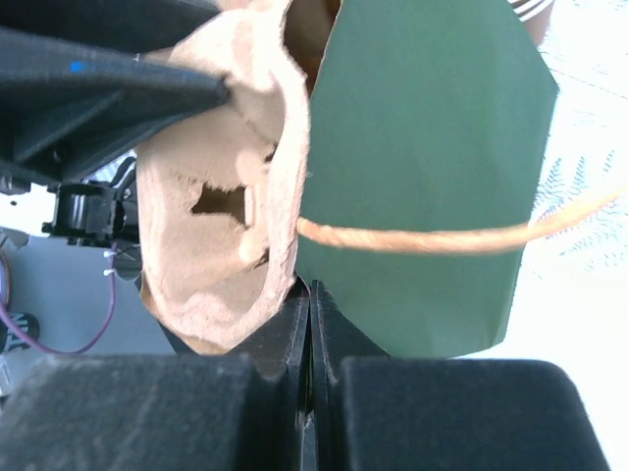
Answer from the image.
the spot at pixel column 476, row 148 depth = 22 cm
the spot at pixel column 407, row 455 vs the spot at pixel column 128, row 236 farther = the spot at pixel column 128, row 236
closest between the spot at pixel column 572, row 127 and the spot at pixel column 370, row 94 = the spot at pixel column 370, row 94
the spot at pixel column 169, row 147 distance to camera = 16 cm
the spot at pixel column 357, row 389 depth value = 3 cm
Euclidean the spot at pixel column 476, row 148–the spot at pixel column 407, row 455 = 22 cm
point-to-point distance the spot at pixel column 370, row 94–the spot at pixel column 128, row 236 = 46 cm
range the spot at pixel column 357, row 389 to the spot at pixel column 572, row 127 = 39 cm
